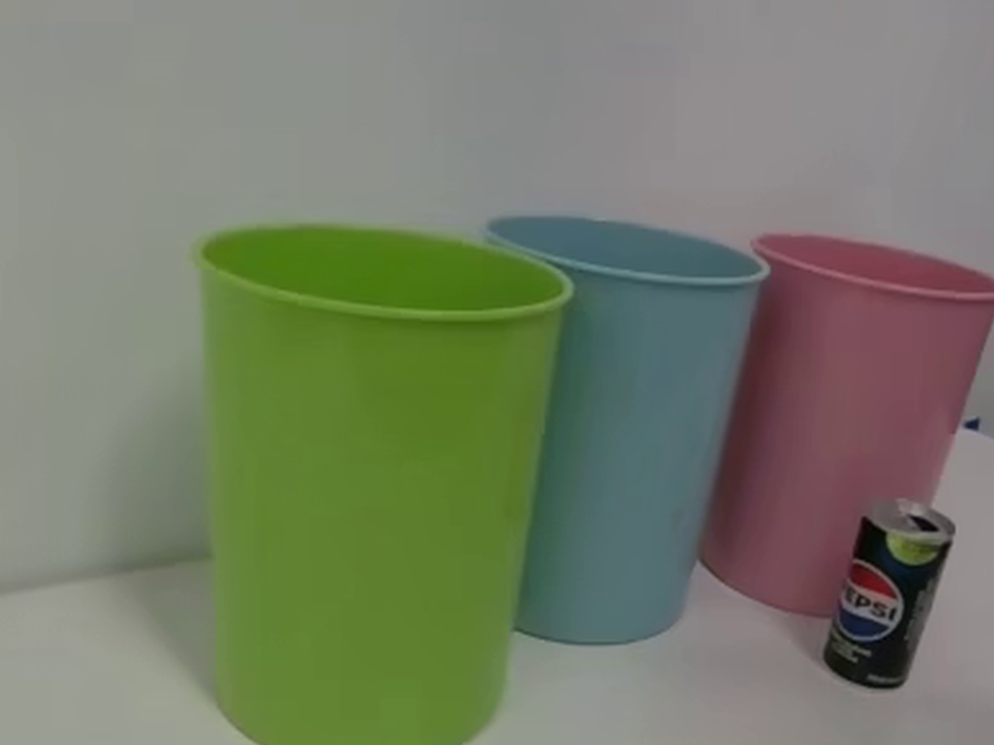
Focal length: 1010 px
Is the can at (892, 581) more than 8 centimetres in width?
no

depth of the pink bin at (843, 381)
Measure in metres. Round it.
0.58 metres

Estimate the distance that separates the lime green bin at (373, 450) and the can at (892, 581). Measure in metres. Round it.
0.29 metres

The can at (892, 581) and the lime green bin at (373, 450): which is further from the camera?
the can

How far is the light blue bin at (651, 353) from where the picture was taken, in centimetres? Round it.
49 centimetres

